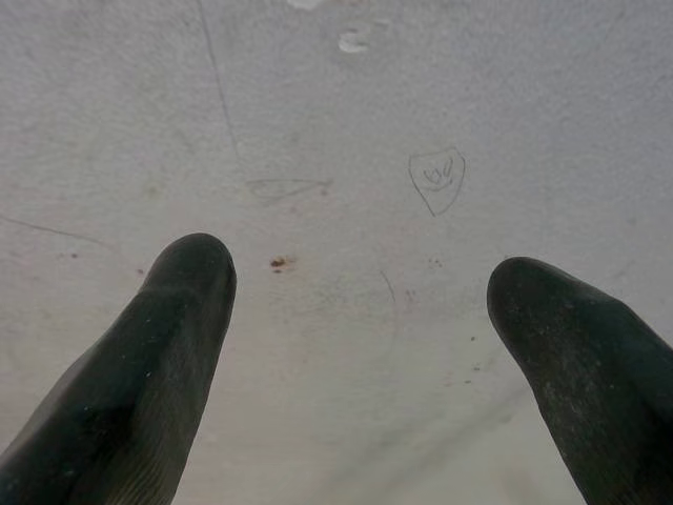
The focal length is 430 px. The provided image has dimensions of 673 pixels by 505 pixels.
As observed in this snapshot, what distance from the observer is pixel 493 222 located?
23.4 cm

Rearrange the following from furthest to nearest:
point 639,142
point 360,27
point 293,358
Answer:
1. point 293,358
2. point 639,142
3. point 360,27

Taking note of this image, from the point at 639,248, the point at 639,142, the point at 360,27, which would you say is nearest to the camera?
the point at 360,27

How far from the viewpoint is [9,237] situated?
0.24 m

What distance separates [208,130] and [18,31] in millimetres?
81

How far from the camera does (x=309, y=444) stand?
1.324 ft

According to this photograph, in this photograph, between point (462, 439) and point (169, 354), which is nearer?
point (169, 354)

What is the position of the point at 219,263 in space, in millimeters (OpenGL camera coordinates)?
(-26, -3, -92)

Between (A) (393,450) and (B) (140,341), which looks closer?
(B) (140,341)

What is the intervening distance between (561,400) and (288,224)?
17.9 centimetres

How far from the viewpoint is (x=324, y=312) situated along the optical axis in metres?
0.28

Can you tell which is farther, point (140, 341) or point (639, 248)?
point (639, 248)

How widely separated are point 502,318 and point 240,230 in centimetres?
17.0

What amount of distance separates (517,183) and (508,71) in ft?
0.19

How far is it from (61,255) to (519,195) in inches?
10.36

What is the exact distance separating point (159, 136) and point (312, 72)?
0.261 ft

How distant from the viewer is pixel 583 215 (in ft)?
0.76

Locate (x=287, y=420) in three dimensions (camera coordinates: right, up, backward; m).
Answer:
(-0.045, -0.149, -0.374)

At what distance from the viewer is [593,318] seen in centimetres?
7.2

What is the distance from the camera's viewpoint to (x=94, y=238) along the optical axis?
24.2cm

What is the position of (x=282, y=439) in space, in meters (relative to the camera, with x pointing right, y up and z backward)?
(-0.053, -0.176, -0.398)

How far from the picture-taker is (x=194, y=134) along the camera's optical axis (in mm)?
201

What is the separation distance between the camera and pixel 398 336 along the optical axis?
0.979 feet
